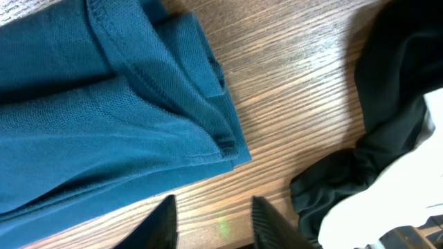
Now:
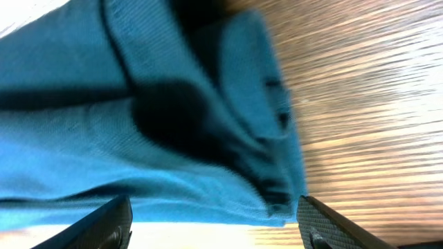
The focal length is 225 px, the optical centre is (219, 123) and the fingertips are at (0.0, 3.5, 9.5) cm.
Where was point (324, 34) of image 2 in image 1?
[235, 27]
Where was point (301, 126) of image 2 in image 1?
[232, 91]
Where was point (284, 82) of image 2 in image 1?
[216, 60]
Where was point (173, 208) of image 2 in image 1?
[143, 181]
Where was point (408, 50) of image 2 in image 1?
[282, 33]
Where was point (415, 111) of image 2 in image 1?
[294, 70]
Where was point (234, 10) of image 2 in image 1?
[176, 13]
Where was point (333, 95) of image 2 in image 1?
[247, 65]
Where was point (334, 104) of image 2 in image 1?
[249, 72]
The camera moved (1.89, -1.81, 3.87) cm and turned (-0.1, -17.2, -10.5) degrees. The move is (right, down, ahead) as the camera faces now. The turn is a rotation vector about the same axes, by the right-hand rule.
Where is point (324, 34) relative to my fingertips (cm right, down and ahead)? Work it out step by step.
Match in image 1: (235, 27)
Lens distortion: small
Without the rotation = (235, 27) rotated by (0.1, 17.2, 10.5) degrees = (326, 30)
Parallax in y = 30 − 34 = -4 px, too small to triangulate
Estimated depth ≈ 8.4 cm
Right of the camera = (x − centre x) × depth ÷ focal length = (324 − 219) × 8.4 ÷ 225 = 3.9 cm
Down from the camera = (y − centre y) × depth ÷ focal length = (34 − 123) × 8.4 ÷ 225 = -3.3 cm
Offset = (right, down, depth) − fingertips = (3.9, -3.3, 8.4) − (0.0, 3.5, 9.5) = (3.9, -6.8, -1.1) cm
Would the fingertips close on that exact spot? no
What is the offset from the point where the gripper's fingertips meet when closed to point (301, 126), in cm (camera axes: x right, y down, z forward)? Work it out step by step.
Match in image 1: (232, 91)
Lens distortion: small
Without the rotation = (232, 91) rotated by (0.1, 17.2, 10.5) degrees = (309, 98)
Parallax in y = 98 − 126 = -28 px
Pixels from centre = 98 − 123 = -25 px
Depth = (focal length × move down − pixels from centre × move ahead) ÷ parallax = (225 × (-1.81) − (-25) × 3.87) ÷ (-28) = (-407.25 − (-96.75)) ÷ (-28) = -310.5 ÷ (-28) = 11.1 cm
Right of the camera = (x − centre x) × depth ÷ focal length = (301 − 219) × 11.1 ÷ 225 = 4.0 cm
Down from the camera = (y − centre y) × depth ÷ focal length = (126 − 123) × 11.1 ÷ 225 = 0.1 cm
Offset = (right, down, depth) − fingertips = (4.0, 0.1, 11.1) − (0.0, 3.5, 9.5) = (4.0, -3.4, 1.6) cm
Would the fingertips close on that exact spot? no
